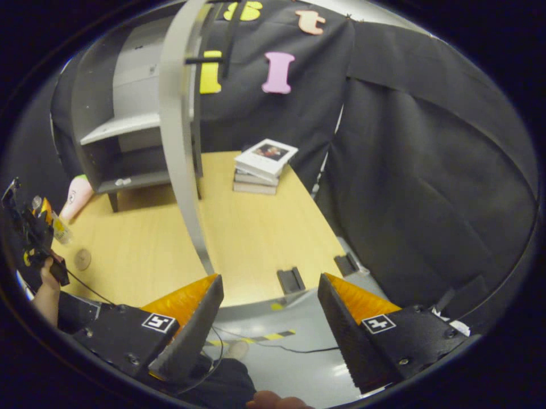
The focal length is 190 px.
Q: How far does the camera sit from the table seen at <245, 239>? No need to be exact. Answer in a sentence.
A: Along the camera's viewing axis, the table seen at <245, 239> is 19 inches out.
Q: Distance between the table seen at <245, 239> and the point at <337, 125> please
No need to be exact. Answer in a sentence.
A: The real-world distance between the table seen at <245, 239> and the point at <337, 125> is approximately 38 inches.
Q: If I'm looking through this camera, how far away is the point at <371, 219>? No need to be exact. Answer in a sentence.
A: Looking through the camera, the point at <371, 219> is about 38 inches away.
Q: Tell me if the point at <381, 206> is beyond 20 inches from the camera. True or false?
A: True
